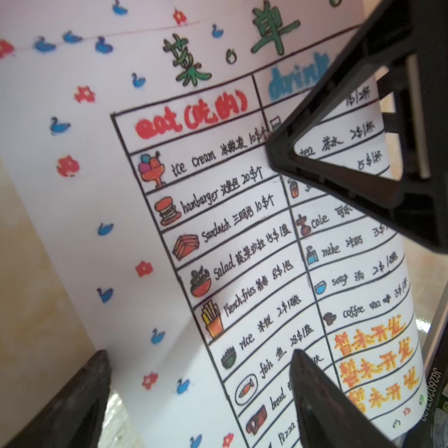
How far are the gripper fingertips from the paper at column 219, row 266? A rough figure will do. 4 cm
